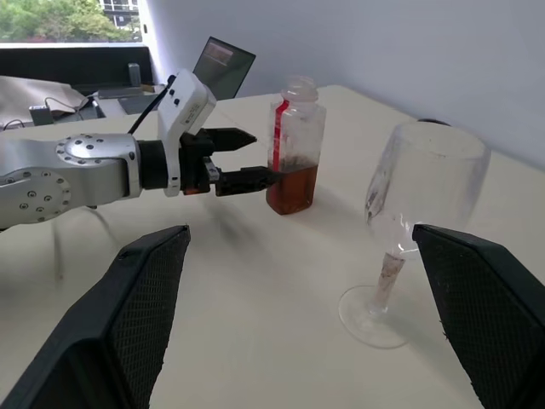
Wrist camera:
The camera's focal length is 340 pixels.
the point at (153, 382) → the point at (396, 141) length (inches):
7.0
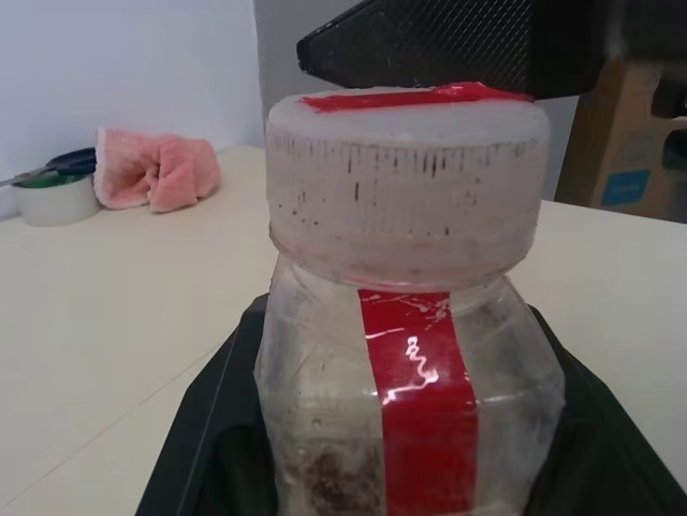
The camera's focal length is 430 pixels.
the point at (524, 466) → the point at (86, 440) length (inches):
9.7
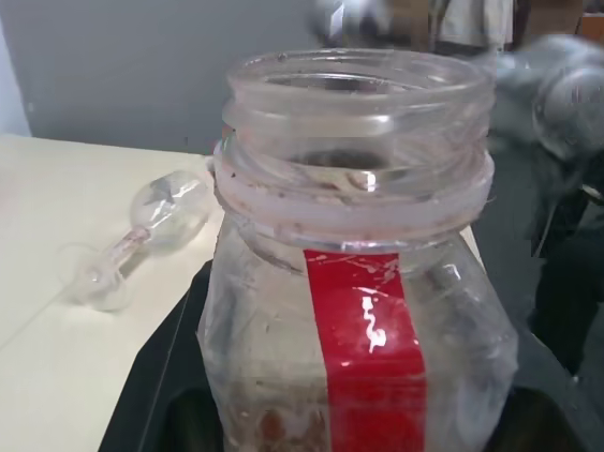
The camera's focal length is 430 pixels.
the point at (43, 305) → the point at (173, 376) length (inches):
13.9
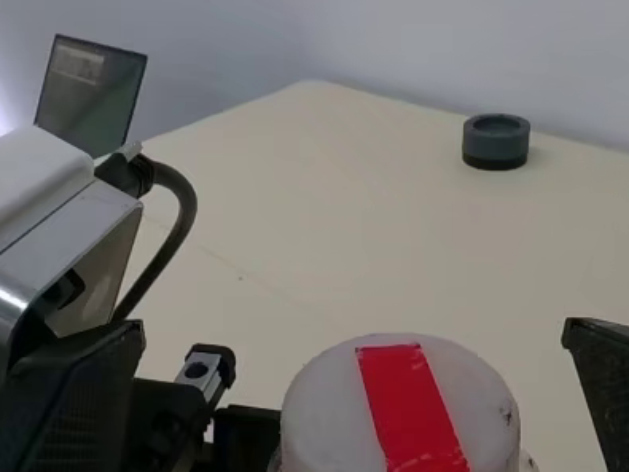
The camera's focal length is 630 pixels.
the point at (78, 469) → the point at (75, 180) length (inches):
2.3
